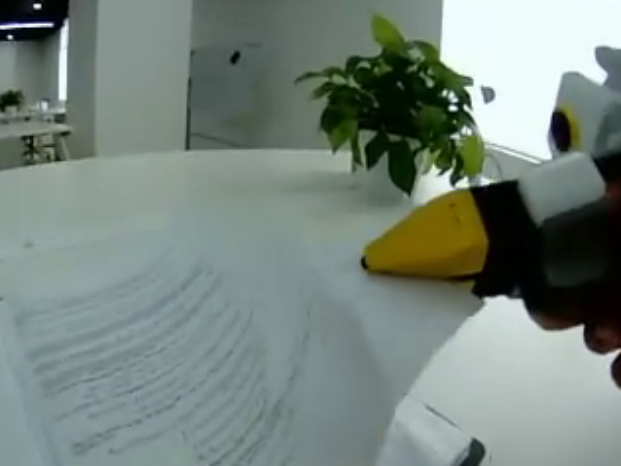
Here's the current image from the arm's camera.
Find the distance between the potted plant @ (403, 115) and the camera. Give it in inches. 30.2 inches.
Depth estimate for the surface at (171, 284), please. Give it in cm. Roughly 32.0 centimetres from the viewpoint.
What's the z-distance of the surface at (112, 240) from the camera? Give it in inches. Maybe 16.4 inches.
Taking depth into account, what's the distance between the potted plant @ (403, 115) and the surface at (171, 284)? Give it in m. Around 0.601 metres, point to point.
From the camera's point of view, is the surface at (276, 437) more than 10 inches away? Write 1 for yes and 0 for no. 0
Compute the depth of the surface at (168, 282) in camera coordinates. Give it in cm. I'd estimate 32.2 centimetres.
